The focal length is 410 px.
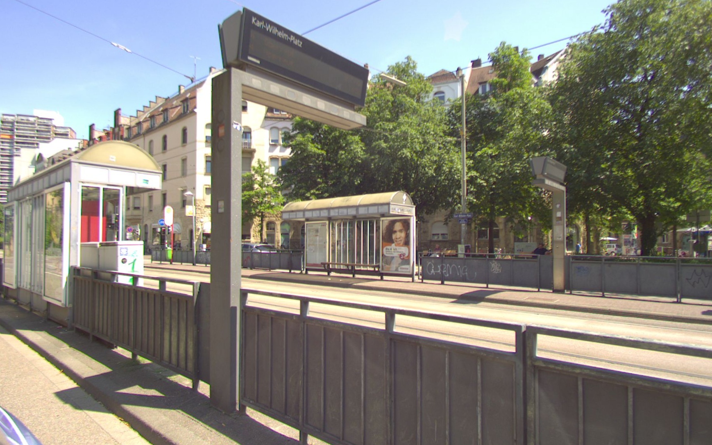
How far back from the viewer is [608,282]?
9963mm

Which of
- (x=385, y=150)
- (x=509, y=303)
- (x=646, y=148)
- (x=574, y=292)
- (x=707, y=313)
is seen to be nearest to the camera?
(x=707, y=313)

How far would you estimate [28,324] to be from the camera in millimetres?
6716

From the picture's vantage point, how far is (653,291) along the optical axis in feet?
30.7

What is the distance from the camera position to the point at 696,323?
24.0 ft

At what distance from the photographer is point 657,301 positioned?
906 centimetres

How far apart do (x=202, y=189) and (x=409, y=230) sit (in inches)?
1395

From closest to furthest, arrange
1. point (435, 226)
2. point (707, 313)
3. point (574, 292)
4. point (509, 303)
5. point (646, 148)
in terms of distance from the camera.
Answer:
point (707, 313)
point (509, 303)
point (574, 292)
point (646, 148)
point (435, 226)

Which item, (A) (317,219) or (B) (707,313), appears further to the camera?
(A) (317,219)

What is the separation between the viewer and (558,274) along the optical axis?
1070 cm

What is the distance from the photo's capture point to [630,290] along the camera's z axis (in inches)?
380

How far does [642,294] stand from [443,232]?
34176mm

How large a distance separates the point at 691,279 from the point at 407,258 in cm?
712

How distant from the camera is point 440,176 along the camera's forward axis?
23.8 m

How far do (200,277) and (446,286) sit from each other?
1095 cm

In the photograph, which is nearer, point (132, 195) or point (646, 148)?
point (132, 195)

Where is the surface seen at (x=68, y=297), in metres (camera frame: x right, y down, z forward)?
(-4.37, 1.11, 6.05)

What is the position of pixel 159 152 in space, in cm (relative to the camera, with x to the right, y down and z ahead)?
(-2398, -832, 4936)

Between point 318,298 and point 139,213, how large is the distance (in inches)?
1949

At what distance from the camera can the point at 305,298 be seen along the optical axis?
1078 cm

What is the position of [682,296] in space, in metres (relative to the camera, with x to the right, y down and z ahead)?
(7.00, 1.54, 8.98)

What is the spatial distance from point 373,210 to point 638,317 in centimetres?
724

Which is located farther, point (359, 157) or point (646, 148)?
point (359, 157)
